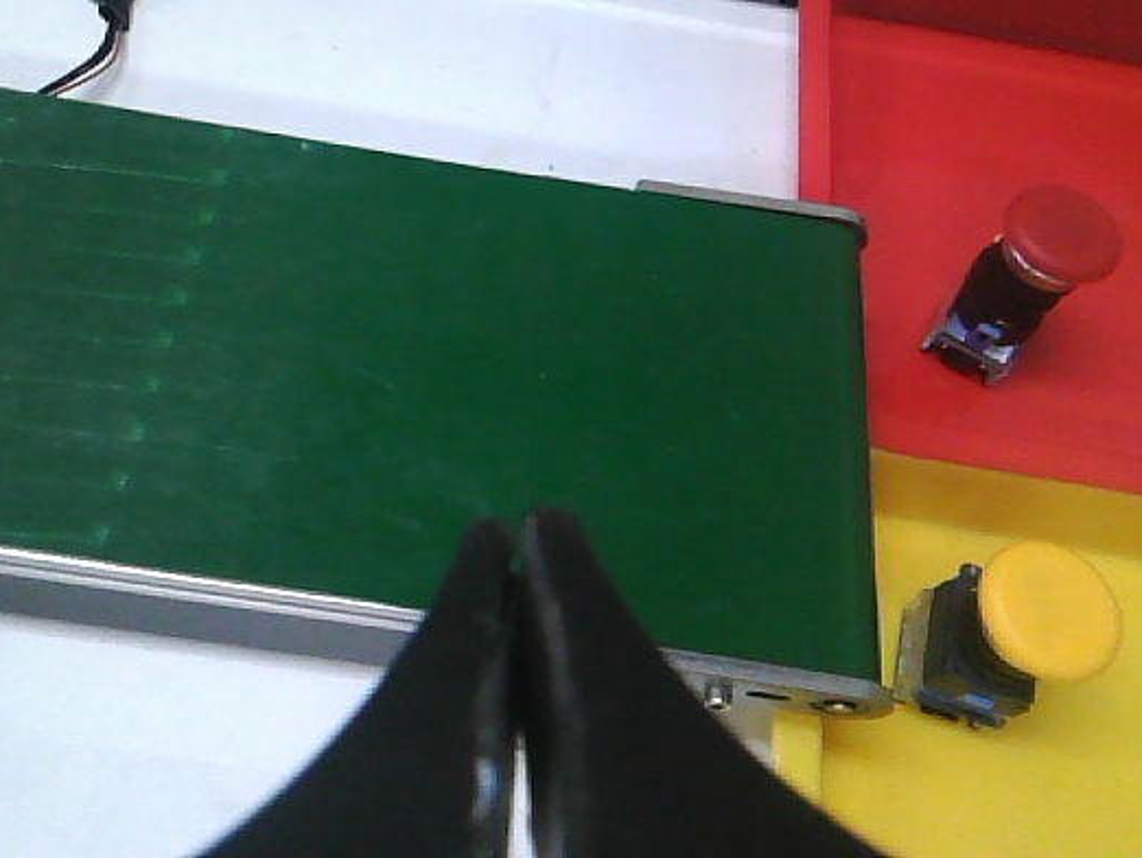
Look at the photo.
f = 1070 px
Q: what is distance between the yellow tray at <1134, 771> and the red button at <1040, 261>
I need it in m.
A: 0.164 meters
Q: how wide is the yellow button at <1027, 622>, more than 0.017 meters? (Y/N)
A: Y
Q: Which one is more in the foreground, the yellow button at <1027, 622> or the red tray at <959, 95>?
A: The yellow button
